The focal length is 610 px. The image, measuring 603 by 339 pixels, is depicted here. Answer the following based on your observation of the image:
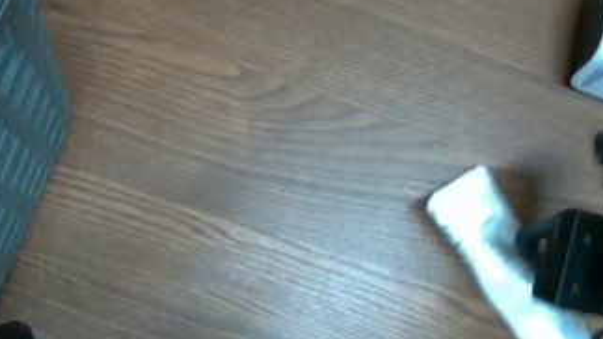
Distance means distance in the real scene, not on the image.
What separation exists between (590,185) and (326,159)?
0.238 meters

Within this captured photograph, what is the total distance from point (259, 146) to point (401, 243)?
13.9cm

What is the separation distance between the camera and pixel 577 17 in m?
0.552

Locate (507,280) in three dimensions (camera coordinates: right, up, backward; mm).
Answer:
(163, -87, -471)

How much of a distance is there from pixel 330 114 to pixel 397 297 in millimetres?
158

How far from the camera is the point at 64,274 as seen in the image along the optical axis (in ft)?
1.505

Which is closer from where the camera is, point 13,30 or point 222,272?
point 13,30

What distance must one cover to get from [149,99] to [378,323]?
0.253 m

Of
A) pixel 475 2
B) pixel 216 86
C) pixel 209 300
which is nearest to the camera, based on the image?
pixel 209 300

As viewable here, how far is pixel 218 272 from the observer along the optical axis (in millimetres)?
471

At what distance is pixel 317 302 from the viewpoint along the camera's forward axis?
1.556 ft

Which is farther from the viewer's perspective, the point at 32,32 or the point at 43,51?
the point at 43,51

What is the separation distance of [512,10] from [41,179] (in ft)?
1.383

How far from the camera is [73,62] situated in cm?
49.0

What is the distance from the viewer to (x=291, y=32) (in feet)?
1.691

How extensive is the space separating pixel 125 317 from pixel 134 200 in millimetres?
87

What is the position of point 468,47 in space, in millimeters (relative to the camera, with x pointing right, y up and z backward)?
(151, 110, -532)

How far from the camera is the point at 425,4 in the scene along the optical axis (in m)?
0.535

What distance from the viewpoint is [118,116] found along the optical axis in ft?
1.592

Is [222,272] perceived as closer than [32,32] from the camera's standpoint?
No

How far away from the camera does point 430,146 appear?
510mm

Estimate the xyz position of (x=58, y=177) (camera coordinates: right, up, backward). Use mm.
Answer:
(-182, -6, -471)

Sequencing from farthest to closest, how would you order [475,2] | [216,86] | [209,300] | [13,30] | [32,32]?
[475,2] → [216,86] → [209,300] → [32,32] → [13,30]
